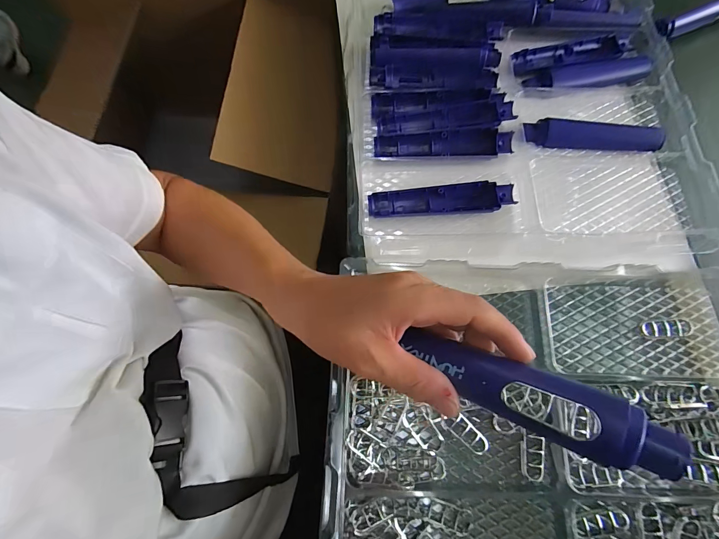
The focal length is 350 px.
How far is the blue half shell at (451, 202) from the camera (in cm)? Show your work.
Endpoints: (367, 204), (513, 194)
True size: about 17.2 cm
Apparent size = sqrt((513 - 367)^2 + (204 - 194)^2) = 146 px
Distance from the camera = focal length * true size / apparent size = 350 * 17.2 / 146 = 41.2 cm
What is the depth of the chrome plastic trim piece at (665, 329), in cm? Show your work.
Endpoints: (639, 330), (691, 327)
True size: about 5.6 cm
Apparent size = sqrt((691 - 639)^2 + (330 - 327)^2) = 52 px
Distance from the camera = focal length * true size / apparent size = 350 * 5.6 / 52 = 37.7 cm
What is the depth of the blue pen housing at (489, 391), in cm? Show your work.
Endpoints: (402, 336), (688, 467)
True size: about 18.9 cm
Apparent size = sqrt((688 - 402)^2 + (467 - 336)^2) = 315 px
Distance from the camera = focal length * true size / apparent size = 350 * 18.9 / 315 = 21.0 cm
